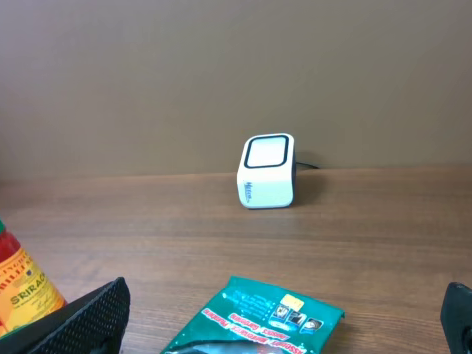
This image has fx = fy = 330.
<question>Would you need to slide right to line up with the bottle?
A) Yes
B) No</question>
<answer>B</answer>
<question>From the jaws, how far left or right is the green pouch?
A) 2 centimetres to the left
B) 2 centimetres to the right</question>
<answer>A</answer>
<question>Camera distance of the green pouch?
A) 10 centimetres
B) 21 centimetres
C) 30 centimetres
D) 14 centimetres</question>
<answer>C</answer>
